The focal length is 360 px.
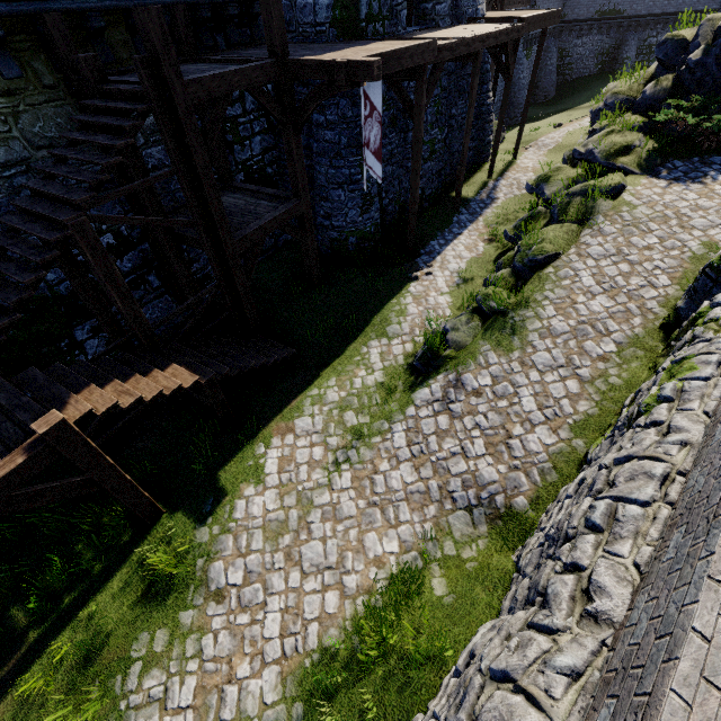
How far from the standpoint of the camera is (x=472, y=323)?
9242 mm

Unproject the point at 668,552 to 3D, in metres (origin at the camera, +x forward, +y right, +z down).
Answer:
(2.94, 2.51, 1.56)

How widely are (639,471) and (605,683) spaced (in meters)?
2.24

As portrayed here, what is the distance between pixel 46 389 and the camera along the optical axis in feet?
18.9

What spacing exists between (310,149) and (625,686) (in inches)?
562

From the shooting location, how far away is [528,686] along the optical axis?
9.17ft

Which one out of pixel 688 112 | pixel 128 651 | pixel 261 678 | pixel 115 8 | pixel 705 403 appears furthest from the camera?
pixel 688 112

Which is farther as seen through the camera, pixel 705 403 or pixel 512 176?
pixel 512 176

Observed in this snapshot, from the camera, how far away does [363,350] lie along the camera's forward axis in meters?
10.2

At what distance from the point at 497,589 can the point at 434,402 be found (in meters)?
3.81

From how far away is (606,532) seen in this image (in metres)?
3.62

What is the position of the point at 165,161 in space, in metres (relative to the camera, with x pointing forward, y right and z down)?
(10.10, -5.48, -5.57)

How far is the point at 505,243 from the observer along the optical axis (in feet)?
44.3

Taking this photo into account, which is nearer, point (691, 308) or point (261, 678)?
point (261, 678)

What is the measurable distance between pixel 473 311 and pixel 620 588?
7618 mm

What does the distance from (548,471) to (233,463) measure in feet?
20.7

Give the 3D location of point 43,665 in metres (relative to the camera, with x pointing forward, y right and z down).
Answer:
(5.54, -4.88, 4.69)

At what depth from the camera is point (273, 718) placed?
16.4 ft

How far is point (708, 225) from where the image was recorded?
9.50 metres

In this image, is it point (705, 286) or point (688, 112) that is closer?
point (705, 286)

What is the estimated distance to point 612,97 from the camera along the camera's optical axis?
602 inches

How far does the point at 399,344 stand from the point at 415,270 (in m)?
3.78

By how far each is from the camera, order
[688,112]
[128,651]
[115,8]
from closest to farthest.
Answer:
1. [128,651]
2. [115,8]
3. [688,112]
